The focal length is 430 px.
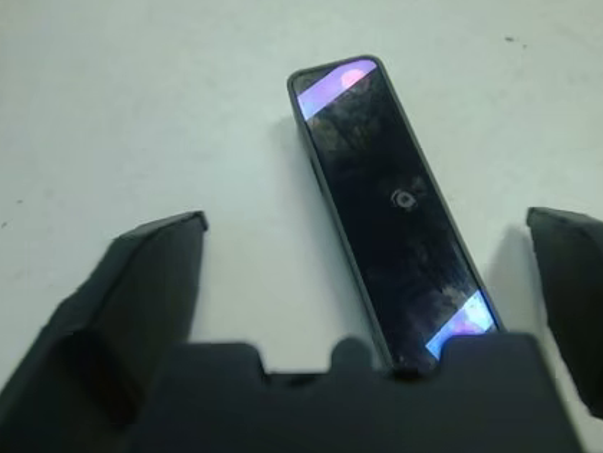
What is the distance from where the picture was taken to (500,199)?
119 mm

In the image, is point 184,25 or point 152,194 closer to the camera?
point 152,194

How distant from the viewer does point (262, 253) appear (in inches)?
4.71

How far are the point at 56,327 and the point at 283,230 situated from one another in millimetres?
59

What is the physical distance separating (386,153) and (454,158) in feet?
0.085

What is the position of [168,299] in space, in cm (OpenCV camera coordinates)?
(-2.9, 1.7, 10.1)

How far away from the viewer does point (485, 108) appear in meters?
0.131

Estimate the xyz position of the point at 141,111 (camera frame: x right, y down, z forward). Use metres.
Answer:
(-0.048, -0.035, 0.140)

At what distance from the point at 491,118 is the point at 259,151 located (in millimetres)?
73

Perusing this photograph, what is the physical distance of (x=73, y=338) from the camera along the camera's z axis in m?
0.076

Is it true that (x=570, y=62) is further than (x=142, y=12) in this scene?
No

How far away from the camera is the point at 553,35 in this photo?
0.139m

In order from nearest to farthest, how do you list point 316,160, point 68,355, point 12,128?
point 68,355
point 316,160
point 12,128

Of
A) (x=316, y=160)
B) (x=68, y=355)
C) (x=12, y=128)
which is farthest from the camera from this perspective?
(x=12, y=128)

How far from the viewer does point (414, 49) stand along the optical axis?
141 millimetres

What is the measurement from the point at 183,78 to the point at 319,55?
1.74 inches

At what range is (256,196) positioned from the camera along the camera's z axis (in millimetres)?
126

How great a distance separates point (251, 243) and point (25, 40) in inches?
4.12

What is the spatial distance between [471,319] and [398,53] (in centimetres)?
9.2

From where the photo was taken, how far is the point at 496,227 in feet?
0.379

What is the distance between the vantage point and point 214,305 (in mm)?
115

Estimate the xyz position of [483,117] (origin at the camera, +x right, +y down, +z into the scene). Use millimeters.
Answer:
(57, -35, 130)

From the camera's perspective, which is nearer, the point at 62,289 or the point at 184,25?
the point at 62,289
